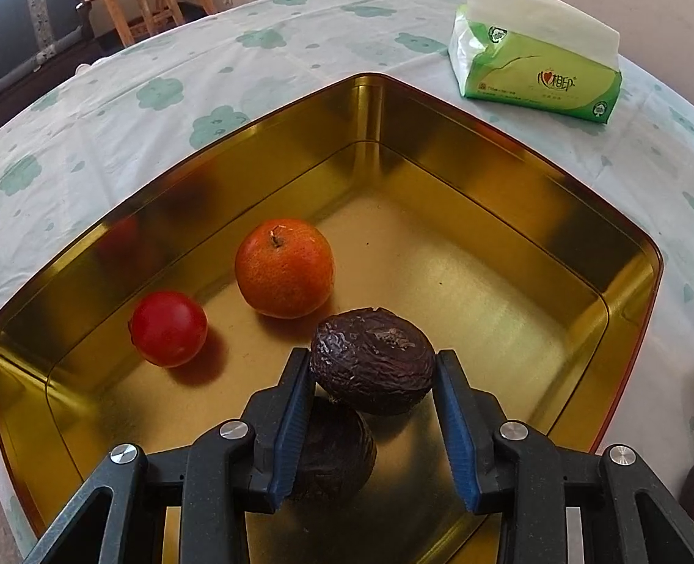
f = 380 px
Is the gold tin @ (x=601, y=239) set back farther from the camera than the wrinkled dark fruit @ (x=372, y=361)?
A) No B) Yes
B)
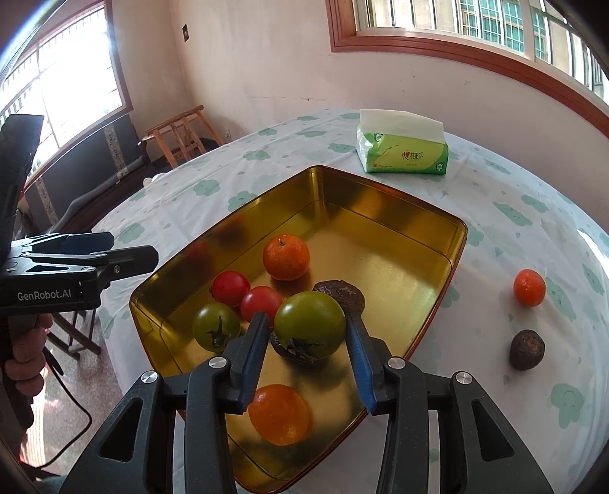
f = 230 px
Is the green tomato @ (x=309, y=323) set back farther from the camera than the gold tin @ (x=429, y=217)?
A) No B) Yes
A)
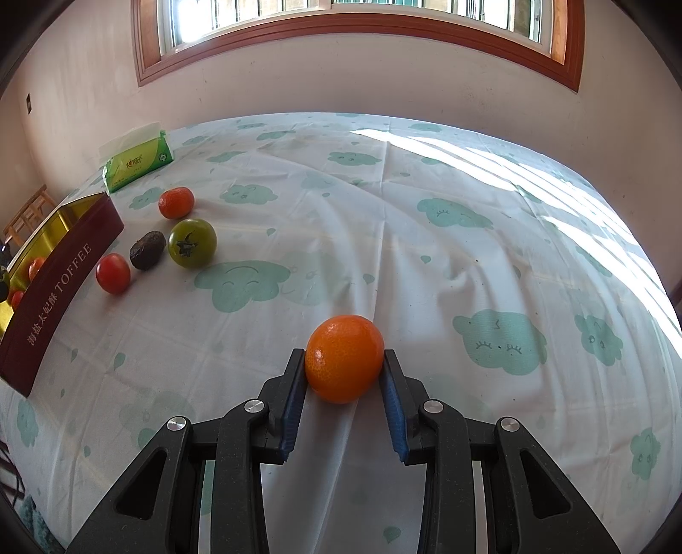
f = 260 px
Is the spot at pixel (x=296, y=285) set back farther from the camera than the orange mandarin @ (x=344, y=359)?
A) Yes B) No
A)
